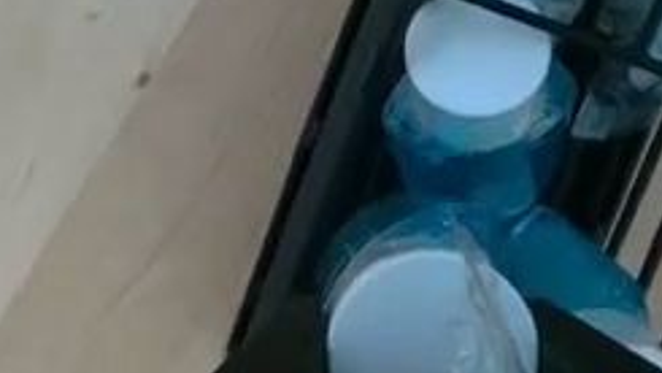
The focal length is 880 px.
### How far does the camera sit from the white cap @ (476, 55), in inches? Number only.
4.7

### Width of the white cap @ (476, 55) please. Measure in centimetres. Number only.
1.9

